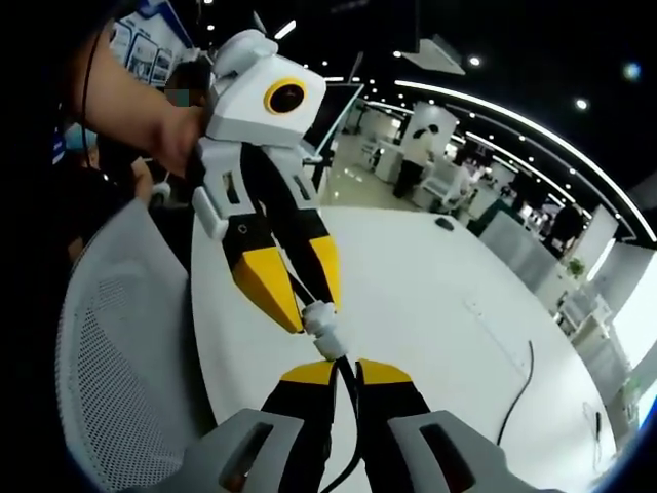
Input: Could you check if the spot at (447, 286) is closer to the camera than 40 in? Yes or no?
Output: Yes
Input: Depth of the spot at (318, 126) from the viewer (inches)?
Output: 22 in
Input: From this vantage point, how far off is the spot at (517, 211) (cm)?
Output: 183 cm
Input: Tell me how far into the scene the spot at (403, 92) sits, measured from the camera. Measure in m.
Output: 4.38 m
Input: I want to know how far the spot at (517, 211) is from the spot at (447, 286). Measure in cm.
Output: 227 cm
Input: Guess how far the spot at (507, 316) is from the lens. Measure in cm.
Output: 51 cm
